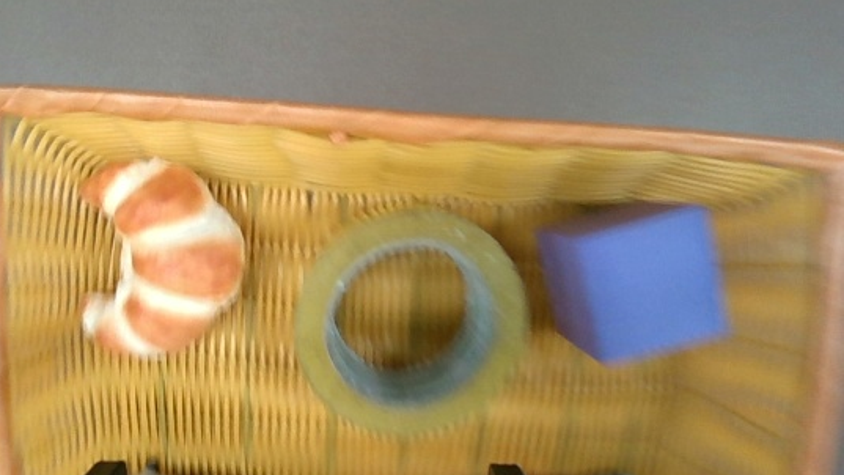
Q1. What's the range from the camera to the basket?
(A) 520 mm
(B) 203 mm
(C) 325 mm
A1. (C) 325 mm

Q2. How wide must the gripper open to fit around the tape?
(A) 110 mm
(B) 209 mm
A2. (A) 110 mm

